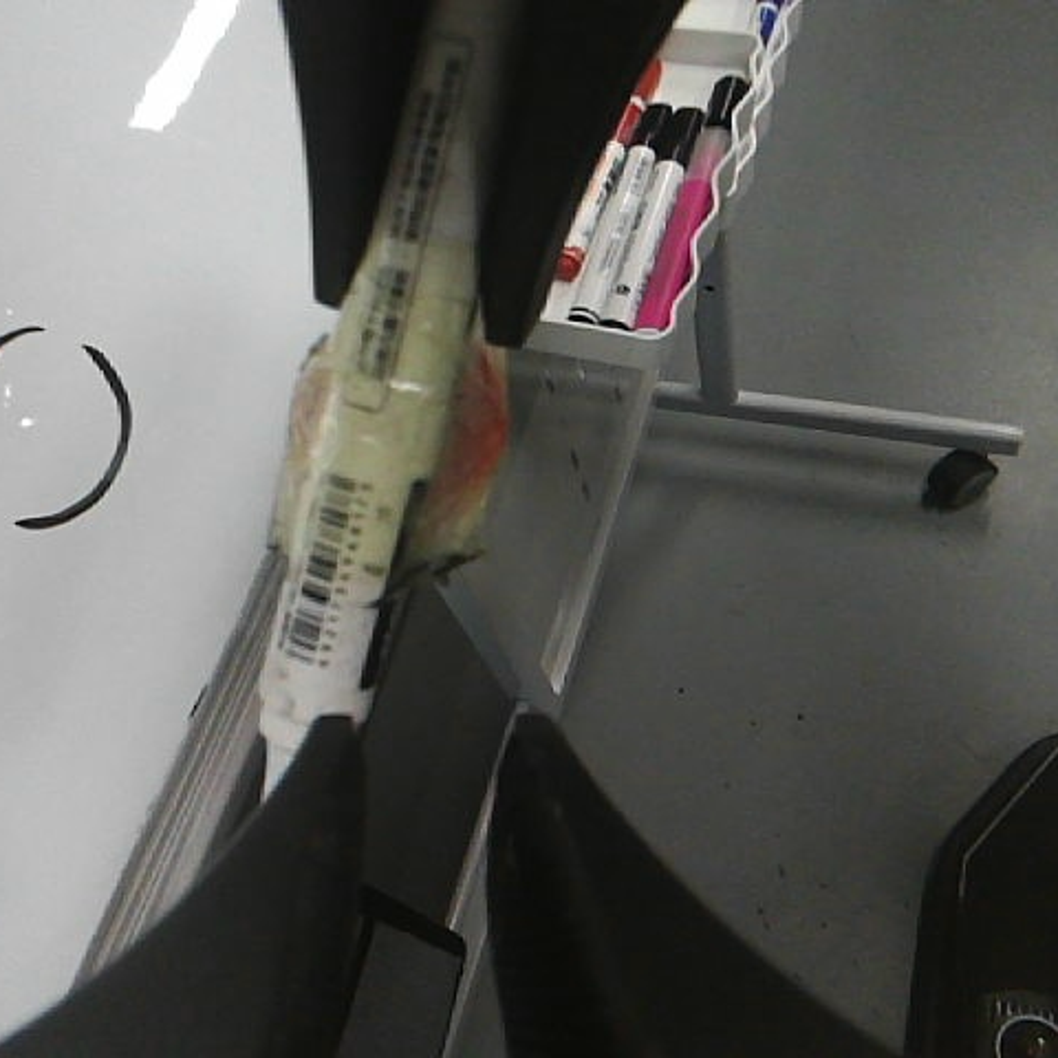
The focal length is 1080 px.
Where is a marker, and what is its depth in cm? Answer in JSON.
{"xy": [695, 197], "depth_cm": 52.6}
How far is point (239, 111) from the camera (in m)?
0.317
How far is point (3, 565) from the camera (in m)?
0.261
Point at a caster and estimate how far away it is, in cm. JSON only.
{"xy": [959, 479], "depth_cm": 109.6}
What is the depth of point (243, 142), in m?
0.316
